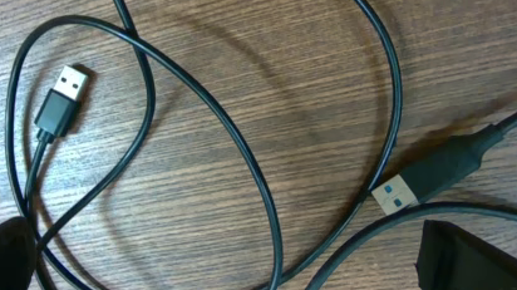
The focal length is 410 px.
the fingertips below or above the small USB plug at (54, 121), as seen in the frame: below
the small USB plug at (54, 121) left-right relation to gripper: left
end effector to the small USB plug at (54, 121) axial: 8 cm
